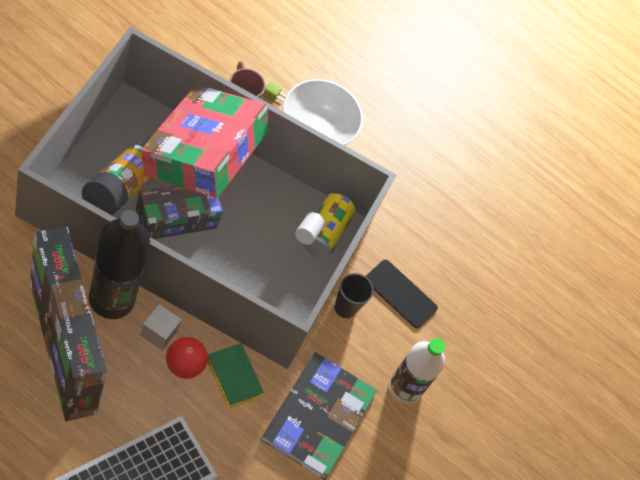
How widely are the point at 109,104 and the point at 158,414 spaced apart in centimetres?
67.7

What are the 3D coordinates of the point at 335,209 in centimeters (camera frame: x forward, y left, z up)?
(259.8, -3.1, 6.1)

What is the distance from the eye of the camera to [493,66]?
2.965m

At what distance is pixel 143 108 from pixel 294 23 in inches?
16.66

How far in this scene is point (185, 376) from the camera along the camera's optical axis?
7.824 ft

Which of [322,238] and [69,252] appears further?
[322,238]

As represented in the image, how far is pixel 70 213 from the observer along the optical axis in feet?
7.864

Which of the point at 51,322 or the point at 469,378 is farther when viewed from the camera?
the point at 469,378

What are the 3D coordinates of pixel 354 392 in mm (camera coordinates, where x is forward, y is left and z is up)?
(2470, -65, -288)

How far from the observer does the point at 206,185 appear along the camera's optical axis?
2422mm

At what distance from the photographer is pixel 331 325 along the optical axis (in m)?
2.550

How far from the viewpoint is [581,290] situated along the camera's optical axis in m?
2.727

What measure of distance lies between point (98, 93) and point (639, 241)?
119.1 cm

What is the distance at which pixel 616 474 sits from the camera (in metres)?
2.540

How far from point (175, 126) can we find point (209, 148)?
0.310ft

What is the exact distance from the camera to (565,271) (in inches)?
107.91

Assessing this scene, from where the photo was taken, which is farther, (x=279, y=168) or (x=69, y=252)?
(x=279, y=168)
